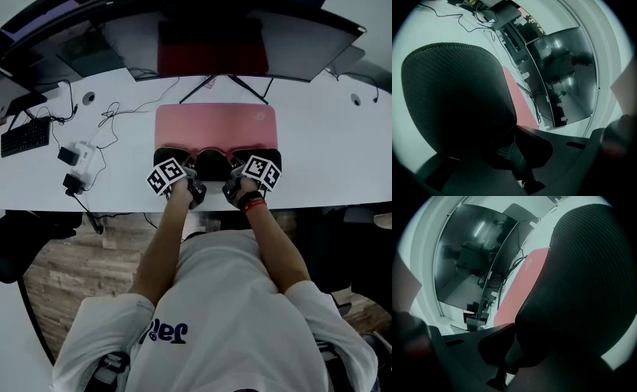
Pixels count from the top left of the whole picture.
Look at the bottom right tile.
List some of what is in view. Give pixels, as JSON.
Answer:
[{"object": "underside", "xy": [583, 283]}]

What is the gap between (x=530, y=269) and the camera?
0.171 m

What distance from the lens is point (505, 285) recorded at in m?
0.369

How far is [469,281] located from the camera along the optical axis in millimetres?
261

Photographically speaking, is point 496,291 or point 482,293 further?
point 496,291

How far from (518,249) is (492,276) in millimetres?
254

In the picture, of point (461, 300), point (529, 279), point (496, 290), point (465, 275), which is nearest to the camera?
point (529, 279)

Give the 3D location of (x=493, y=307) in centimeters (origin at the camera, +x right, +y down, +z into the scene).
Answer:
(-18.8, 10.9, 48.9)

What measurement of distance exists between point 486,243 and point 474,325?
2.906ft

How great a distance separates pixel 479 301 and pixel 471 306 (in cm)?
8.1

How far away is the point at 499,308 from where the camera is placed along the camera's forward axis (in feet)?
1.061

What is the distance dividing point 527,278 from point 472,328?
99.6 centimetres

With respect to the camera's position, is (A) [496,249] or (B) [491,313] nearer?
(A) [496,249]

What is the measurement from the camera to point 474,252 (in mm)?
198

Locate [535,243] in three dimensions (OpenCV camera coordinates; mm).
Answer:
(89, -227, 204)

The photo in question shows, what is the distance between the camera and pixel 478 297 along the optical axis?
325mm

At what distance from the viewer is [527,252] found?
0.236m

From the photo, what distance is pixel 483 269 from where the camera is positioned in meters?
0.252
